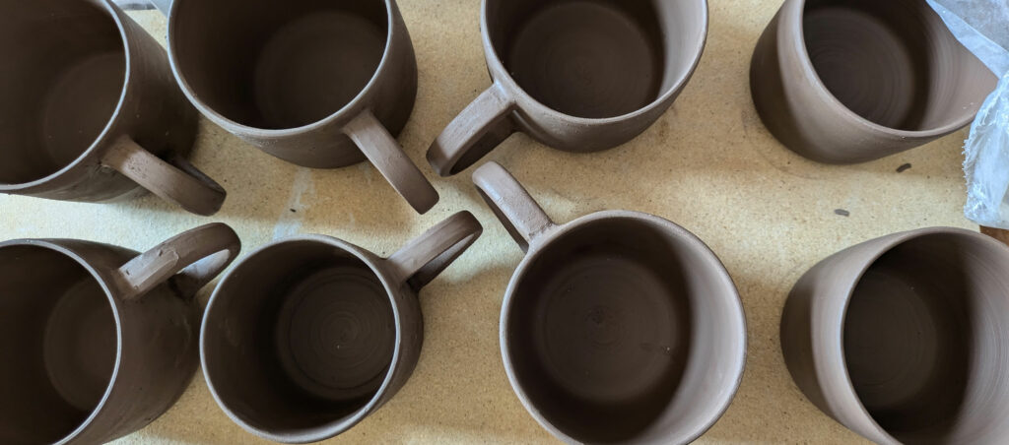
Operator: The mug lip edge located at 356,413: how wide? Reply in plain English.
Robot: Approximately 73 millimeters.
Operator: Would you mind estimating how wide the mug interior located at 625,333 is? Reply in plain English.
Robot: 91 millimeters
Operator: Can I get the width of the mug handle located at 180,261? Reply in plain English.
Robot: My estimate is 22 millimeters.
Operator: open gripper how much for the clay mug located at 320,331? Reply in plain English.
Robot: My estimate is 78 millimeters.
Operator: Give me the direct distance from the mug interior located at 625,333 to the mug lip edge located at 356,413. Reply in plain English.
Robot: roughly 112 millimeters
